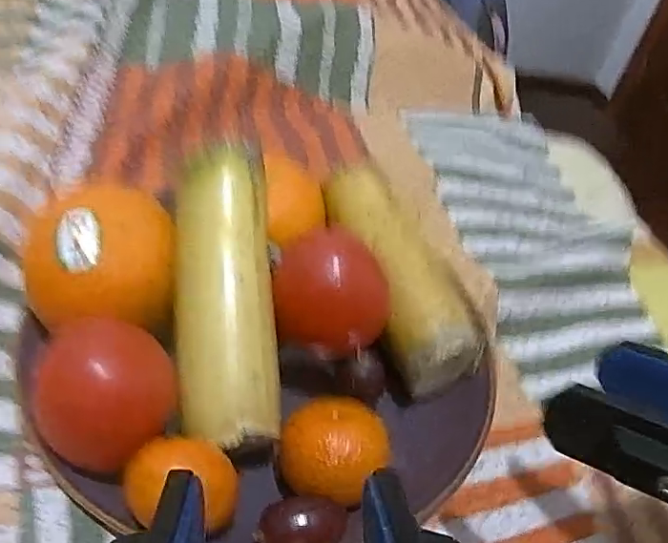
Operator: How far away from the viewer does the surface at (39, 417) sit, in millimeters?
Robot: It's 161 millimeters away.
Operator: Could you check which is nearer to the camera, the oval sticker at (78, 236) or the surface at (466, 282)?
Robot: Closer: the oval sticker at (78, 236)
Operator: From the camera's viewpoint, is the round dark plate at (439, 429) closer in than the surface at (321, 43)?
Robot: yes
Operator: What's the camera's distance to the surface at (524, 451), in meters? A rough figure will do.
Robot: I'd say 0.23 meters.
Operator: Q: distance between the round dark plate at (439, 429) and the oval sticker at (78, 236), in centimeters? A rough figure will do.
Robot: I get 15 centimeters.
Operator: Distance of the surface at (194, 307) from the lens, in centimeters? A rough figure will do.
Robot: Maybe 19 centimeters.
